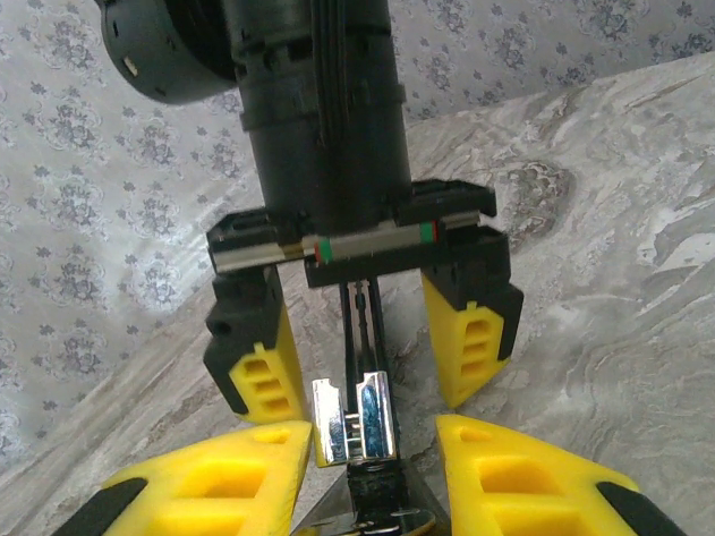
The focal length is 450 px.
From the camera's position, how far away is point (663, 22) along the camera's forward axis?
1.344 ft

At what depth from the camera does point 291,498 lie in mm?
63

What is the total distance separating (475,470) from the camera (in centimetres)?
6.8

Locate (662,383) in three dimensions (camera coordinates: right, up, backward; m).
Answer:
(0.124, -0.047, -0.177)

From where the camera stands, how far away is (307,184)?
14.6 centimetres

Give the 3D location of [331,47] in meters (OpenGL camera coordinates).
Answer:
(-0.007, 0.062, -0.123)

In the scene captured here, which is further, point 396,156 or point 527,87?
point 527,87

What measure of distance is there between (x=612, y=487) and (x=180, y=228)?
0.579 m

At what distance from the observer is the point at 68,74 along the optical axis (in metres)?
0.489

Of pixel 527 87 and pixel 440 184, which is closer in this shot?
pixel 440 184

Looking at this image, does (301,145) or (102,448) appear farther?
(102,448)

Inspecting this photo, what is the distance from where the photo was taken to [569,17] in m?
0.459

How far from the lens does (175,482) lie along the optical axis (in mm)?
63

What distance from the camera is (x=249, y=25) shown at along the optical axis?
13.7 cm

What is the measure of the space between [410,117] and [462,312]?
0.611m

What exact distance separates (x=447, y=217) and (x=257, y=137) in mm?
69

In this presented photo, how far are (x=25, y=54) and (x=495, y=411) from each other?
0.568m
